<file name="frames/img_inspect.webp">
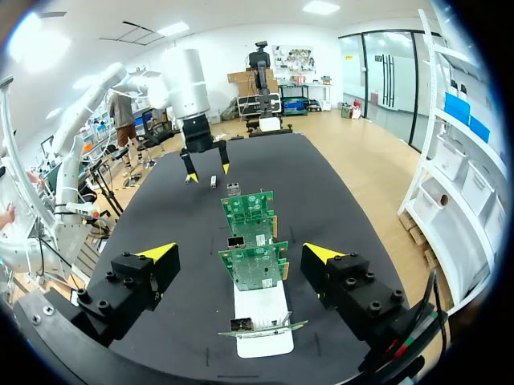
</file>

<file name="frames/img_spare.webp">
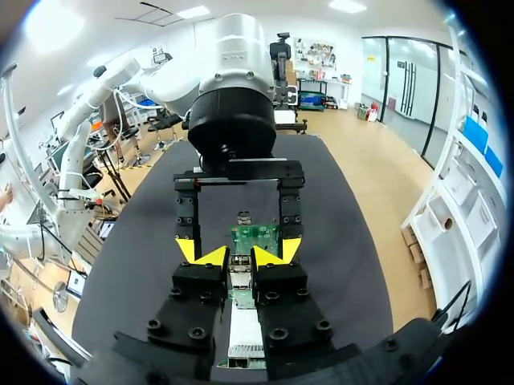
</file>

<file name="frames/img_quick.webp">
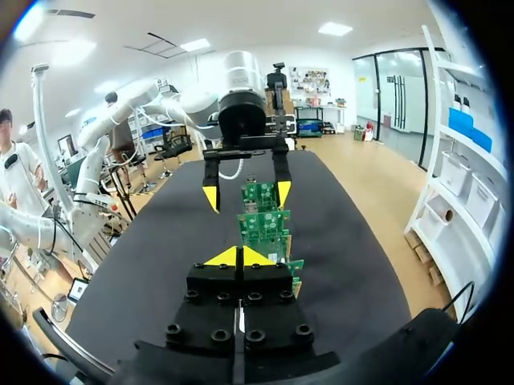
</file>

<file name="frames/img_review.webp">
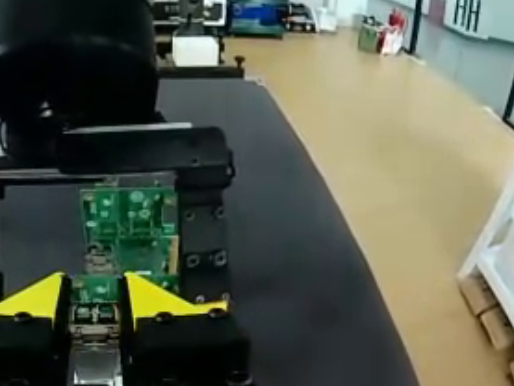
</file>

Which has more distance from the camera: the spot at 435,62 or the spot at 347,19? the spot at 347,19
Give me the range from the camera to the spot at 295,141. 63.5 cm
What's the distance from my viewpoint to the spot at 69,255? 37.6 cm
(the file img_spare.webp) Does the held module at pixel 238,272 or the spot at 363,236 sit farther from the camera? the spot at 363,236
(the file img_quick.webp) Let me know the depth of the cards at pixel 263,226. 21.5 cm
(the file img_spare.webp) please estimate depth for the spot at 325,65 289.5 cm
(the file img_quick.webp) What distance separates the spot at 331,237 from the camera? 32.3 cm
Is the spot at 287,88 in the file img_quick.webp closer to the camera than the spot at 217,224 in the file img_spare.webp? no
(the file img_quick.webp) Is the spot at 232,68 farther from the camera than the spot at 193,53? no
